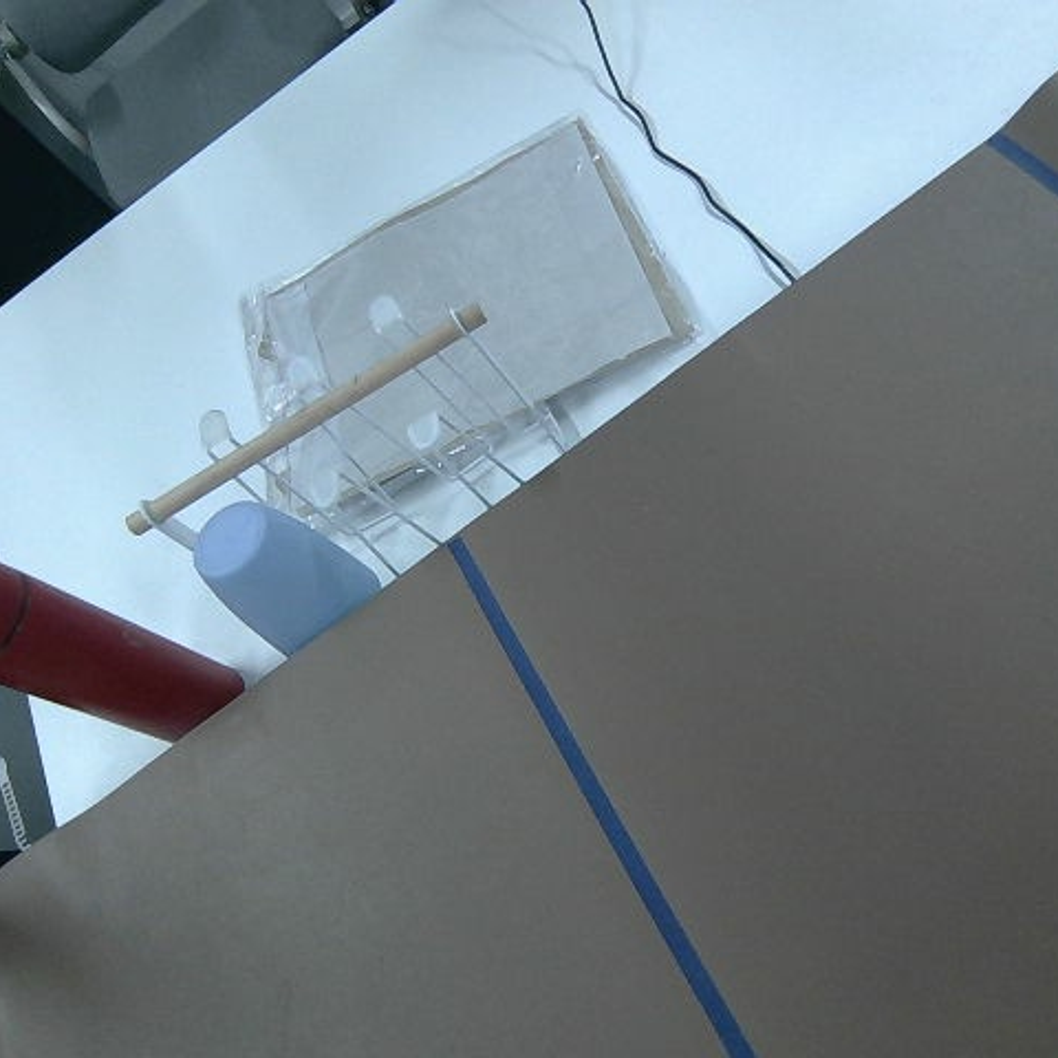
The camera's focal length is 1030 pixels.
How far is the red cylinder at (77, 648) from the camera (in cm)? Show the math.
Real size ~ 5.9 cm
Endpoints: (59, 701), (92, 606)
Size in the image = sqrt((92 - 59)**2 + (701 - 606)**2) = 101 px
Depth = focal length * real size / size in the image = 1030 * 5.9 / 101 = 60.2 cm
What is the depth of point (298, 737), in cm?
59.8
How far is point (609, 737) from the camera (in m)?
0.533
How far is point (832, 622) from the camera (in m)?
0.519
